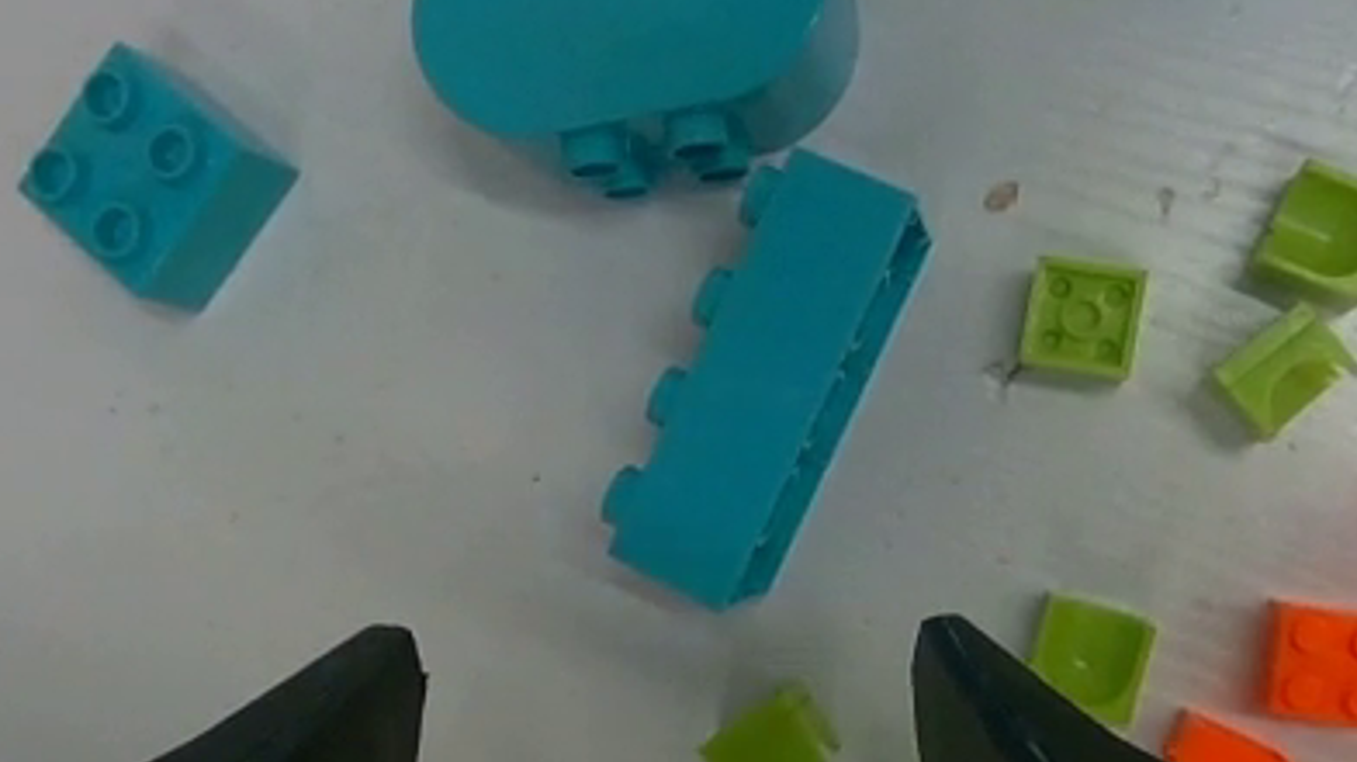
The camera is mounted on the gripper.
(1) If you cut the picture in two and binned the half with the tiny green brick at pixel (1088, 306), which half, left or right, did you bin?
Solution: right
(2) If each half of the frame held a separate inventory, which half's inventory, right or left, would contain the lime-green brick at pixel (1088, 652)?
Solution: right
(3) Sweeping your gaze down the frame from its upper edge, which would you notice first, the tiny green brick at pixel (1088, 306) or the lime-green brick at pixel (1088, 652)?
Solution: the tiny green brick
